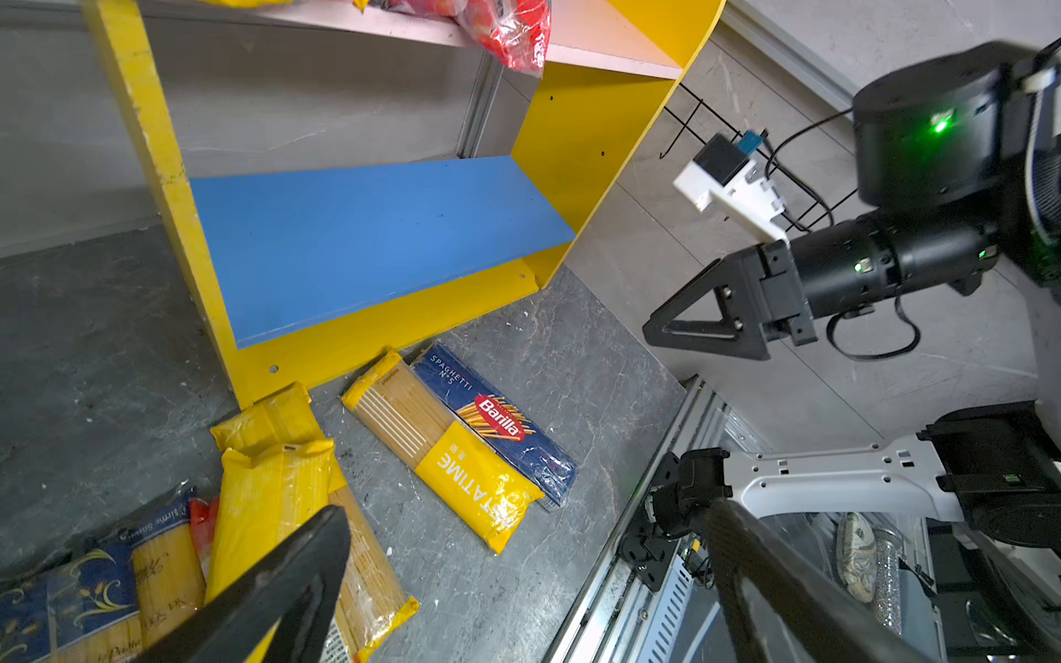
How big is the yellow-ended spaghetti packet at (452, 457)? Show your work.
Physical size ≈ 26.0 cm
Edges: (366, 372), (519, 522)
Size in pixels = sqrt((519 - 366)^2 + (522 - 372)^2) = 214 px
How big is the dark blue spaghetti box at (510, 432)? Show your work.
Physical size ≈ 26.7 cm
Edges: (424, 351), (570, 489)
Size in pixels = sqrt((570 - 424)^2 + (489 - 351)^2) = 201 px
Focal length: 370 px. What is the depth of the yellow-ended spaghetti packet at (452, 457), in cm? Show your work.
Depth = focal length * physical size / size in pixels = 370 * 26.0 / 214 = 45.0 cm
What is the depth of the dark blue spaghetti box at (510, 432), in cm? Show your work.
Depth = focal length * physical size / size in pixels = 370 * 26.7 / 201 = 49.1 cm
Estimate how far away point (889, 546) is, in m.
0.68
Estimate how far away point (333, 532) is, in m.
0.09
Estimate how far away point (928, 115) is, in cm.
19.1
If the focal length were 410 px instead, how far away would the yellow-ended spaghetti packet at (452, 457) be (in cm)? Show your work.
Depth = focal length * physical size / size in pixels = 410 * 26.0 / 214 = 49.8 cm
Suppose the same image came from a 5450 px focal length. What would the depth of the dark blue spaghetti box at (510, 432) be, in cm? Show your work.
Depth = focal length * physical size / size in pixels = 5450 * 26.7 / 201 = 724.0 cm
